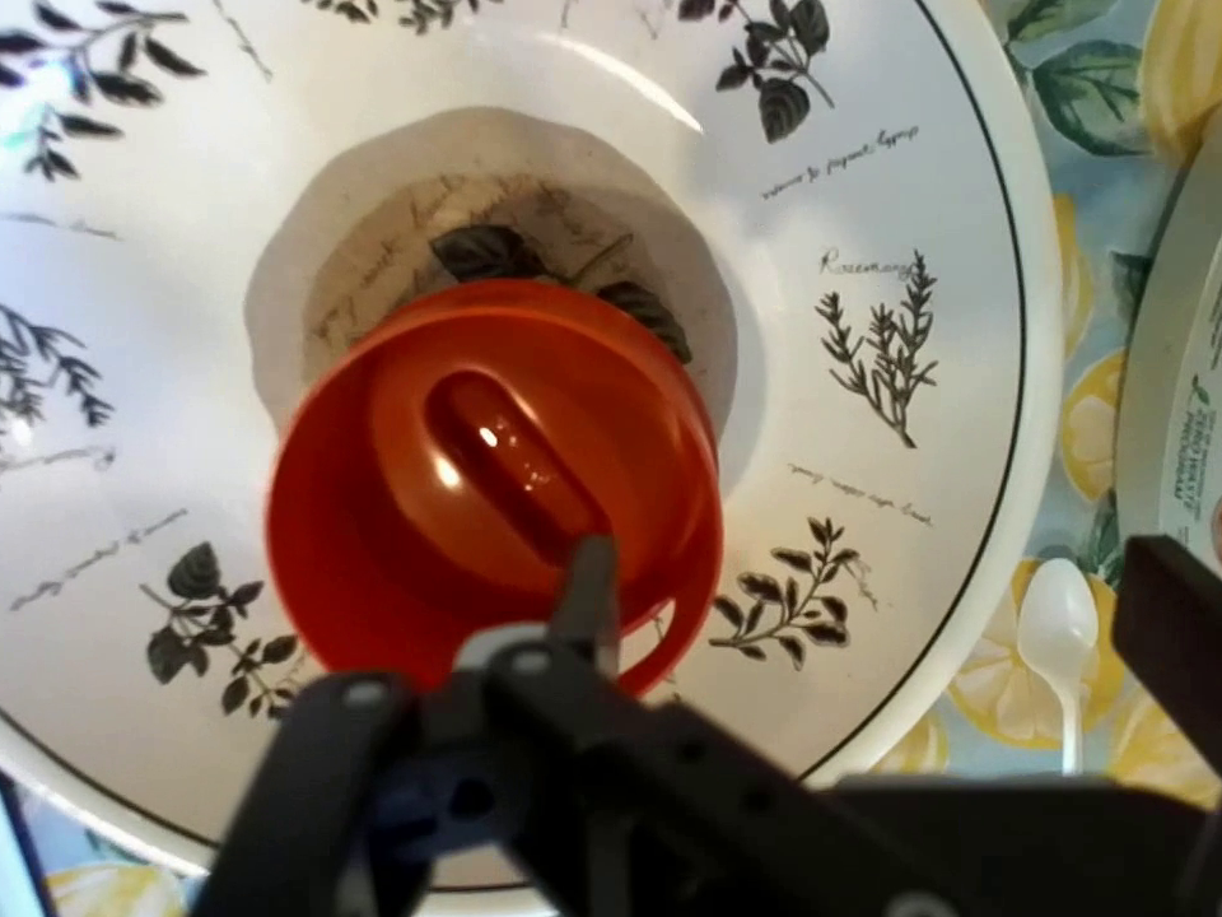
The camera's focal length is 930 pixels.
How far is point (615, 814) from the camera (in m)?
0.093
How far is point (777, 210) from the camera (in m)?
0.284
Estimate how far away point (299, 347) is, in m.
0.293
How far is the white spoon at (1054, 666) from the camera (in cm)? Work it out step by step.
Physical span ≈ 2.7 cm
Edges: (1025, 666), (1095, 666)
Span in pixels = 1095 − 1025 = 70 px
Depth = focal length × physical span ÷ span in pixels = 930 × 2.7 ÷ 70 = 35.9 cm
